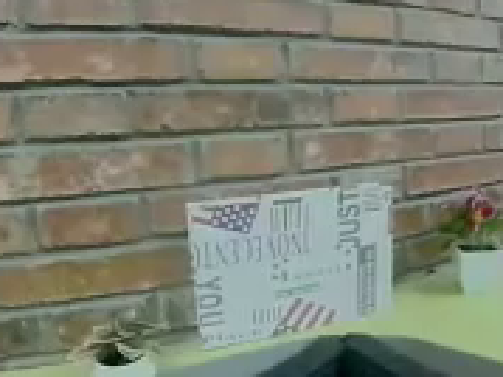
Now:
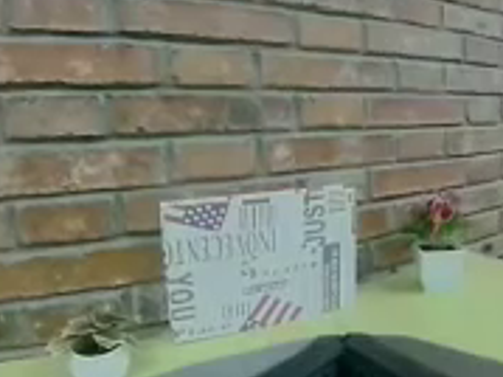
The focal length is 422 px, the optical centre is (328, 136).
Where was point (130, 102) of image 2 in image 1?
[154, 99]
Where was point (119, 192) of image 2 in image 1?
[144, 193]
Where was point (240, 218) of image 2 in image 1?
[270, 218]
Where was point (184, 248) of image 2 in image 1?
[211, 251]
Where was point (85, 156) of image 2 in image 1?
[108, 156]
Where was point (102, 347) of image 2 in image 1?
[126, 357]
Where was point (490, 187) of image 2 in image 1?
out of view
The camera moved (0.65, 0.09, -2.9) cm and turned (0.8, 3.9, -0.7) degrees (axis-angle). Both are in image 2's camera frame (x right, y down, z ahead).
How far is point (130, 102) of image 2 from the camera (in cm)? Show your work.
Same point in image 1: (154, 99)
Lens distortion: too large to triangulate
Estimated depth ≈ 46.6 cm
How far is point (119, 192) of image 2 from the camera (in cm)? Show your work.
Same point in image 1: (144, 193)
Lens distortion: too large to triangulate
Estimated depth ≈ 46.2 cm
